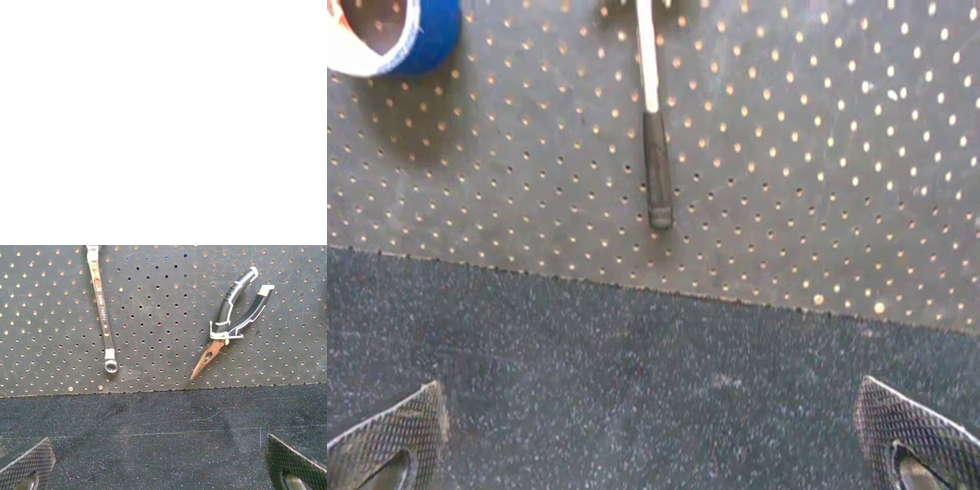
* **forward gripper travel left to the silver wrench seen at (102, 309):** 23.5 centimetres.
* **finger alignment to the silver wrench seen at (102, 309):** Left 8.7 centimetres and up 1.0 centimetres.
